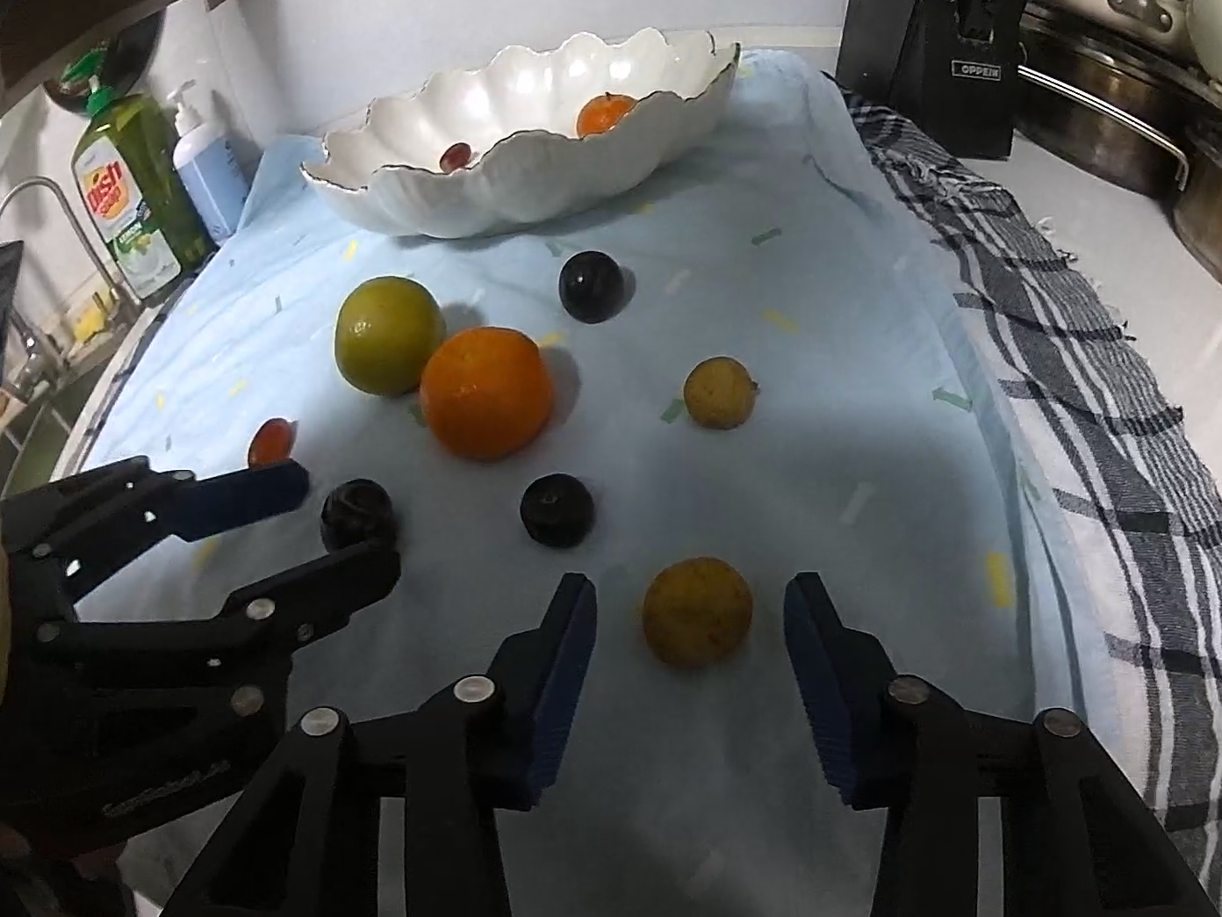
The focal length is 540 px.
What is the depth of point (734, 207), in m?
0.26
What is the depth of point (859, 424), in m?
0.17
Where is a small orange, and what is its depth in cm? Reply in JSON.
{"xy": [485, 388], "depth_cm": 15.8}
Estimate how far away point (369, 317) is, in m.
0.17
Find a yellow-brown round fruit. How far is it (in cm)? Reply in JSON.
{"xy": [699, 602], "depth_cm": 12.2}
